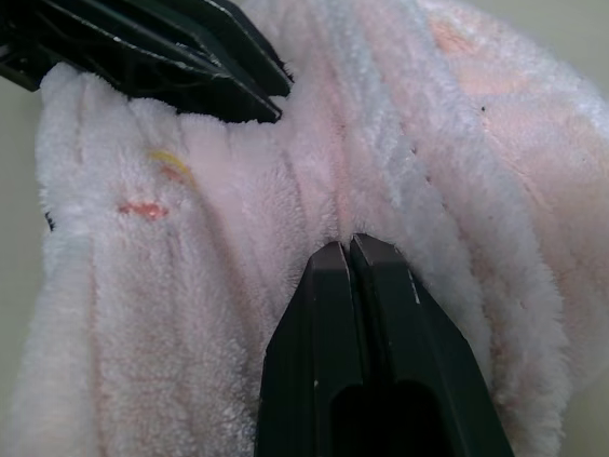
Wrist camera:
Camera-to-towel near [289, 165] range?
A. 0.058 m
B. 0.172 m
C. 0.034 m
D. 0.100 m
D
So how far away from us is the spot at pixel [326, 223] in this picture?
A. 0.092 m
B. 0.009 m
C. 0.042 m
D. 0.020 m
A
How much further away from here is the spot at pixel [585, 146] than the spot at pixel [229, 307]?
A. 0.043 m
B. 0.021 m
C. 0.010 m
B
